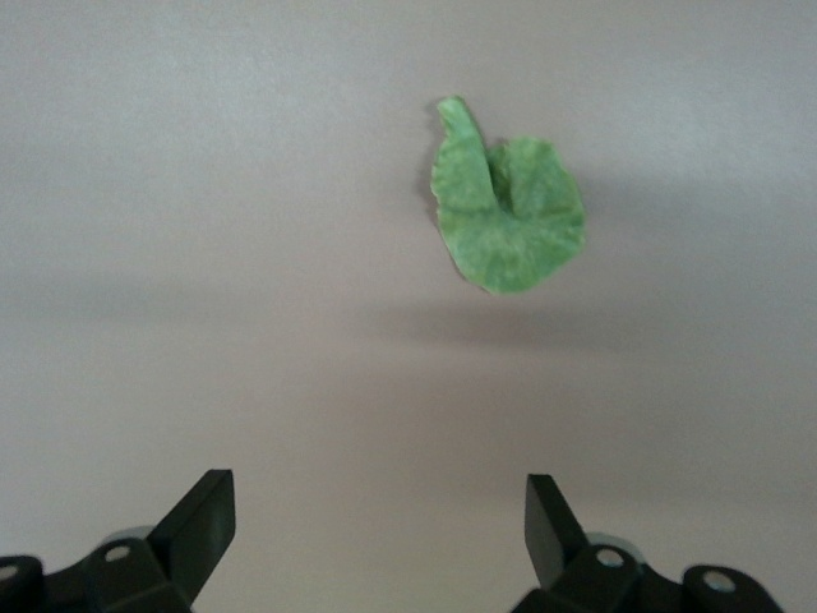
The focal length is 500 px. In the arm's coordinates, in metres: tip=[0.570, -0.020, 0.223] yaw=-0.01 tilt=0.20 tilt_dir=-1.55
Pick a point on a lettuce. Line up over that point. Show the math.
Lettuce: at (511, 244)
Where the gripper would land: (396, 306)
Offset right in the image: about 0.088 m
Offset up in the image: about 0.047 m
Image right, in the arm's axes = (cos(yaw), sin(yaw)) = (cos(-0.01), sin(-0.01)) = (1.000, -0.010)
Image up, in the arm's axes = (-sin(yaw), cos(yaw)) = (0.010, 1.000)
Move = offset right * image right + offset up * image up = 0.088 * (1.000, -0.010) + 0.047 * (0.010, 1.000) = (0.088, 0.046) m
Target = tip + move = (0.570, -0.020) + (0.088, 0.046) = (0.658, 0.026) m
Distance to move = sqrt(0.088^2 + 0.046^2) = 0.099 m
Already lined up (within 0.02 m)? 0.099 >= 0.02, so no
